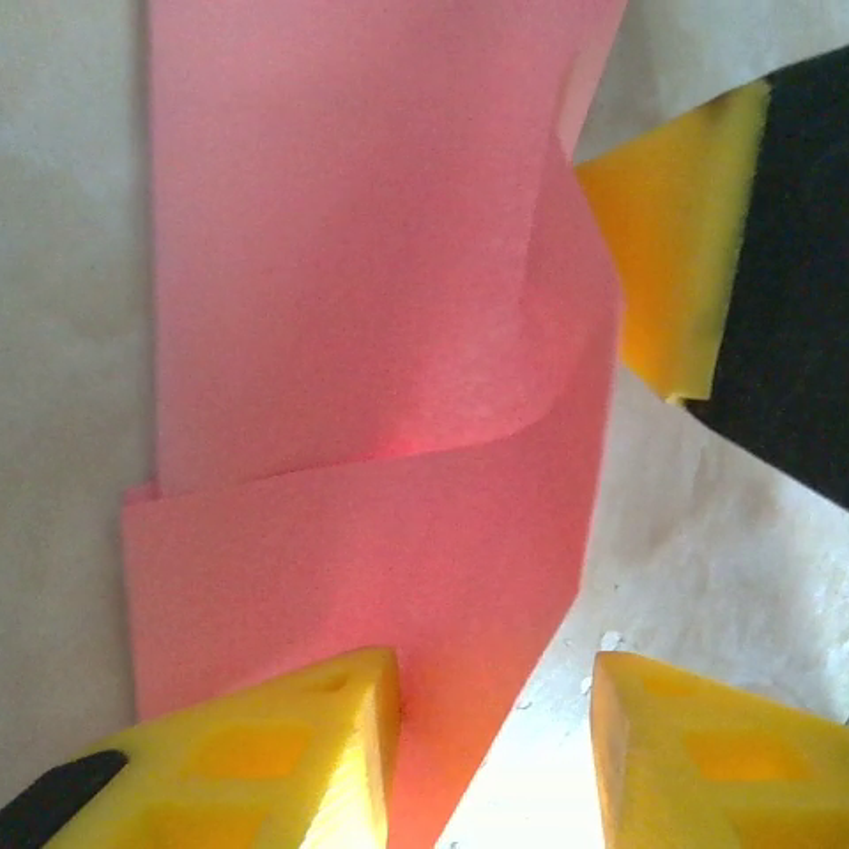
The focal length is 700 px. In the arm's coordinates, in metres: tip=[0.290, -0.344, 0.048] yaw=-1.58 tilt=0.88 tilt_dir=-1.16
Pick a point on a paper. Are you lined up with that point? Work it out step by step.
Paper: pixel (390, 290)
Where the gripper would land if lowered straight down: (361, 623)
Offset right in the image ~ 0.009 m
Offset up in the image ~ 0.054 m
Image right, in the arm's axes = (cos(yaw), sin(yaw)) = (cos(-1.58), sin(-1.58)) = (-0.009, -1.000)
Image up, in the arm's axes = (-sin(yaw), cos(yaw)) = (1.000, -0.009)
Move = offset right * image right + offset up * image up = 0.009 * (-0.009, -1.000) + 0.054 * (1.000, -0.009) = (0.054, -0.009) m
Target = tip + move = (0.290, -0.344) + (0.054, -0.009) = (0.344, -0.353) m
Length of the move = sqrt(0.054**2 + (-0.009)**2) = 0.055 m
Lined up (within 0.02 m)? 0.055 >= 0.02, so no
